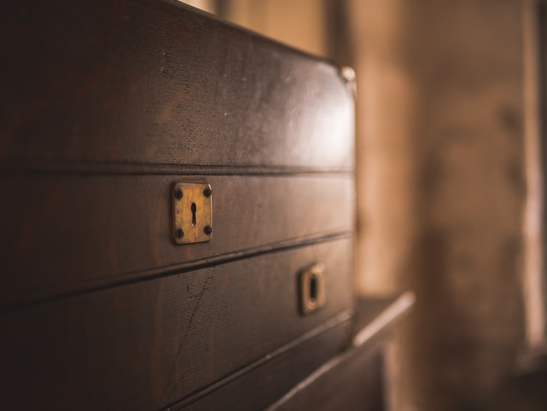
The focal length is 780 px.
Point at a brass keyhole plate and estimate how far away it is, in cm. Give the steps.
Pixel: (191, 212)
Endpoints: (191, 181), (192, 242)
Span in the image = √((192 − 191)² + (242 − 181)²) = 61 px
True span ≈ 3.4 cm
Distance = focal length × true span / span in the image = 780 × 3.4 / 61 = 43.5 cm
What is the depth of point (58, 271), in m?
0.369
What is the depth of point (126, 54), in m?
0.400
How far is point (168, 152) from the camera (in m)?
0.423
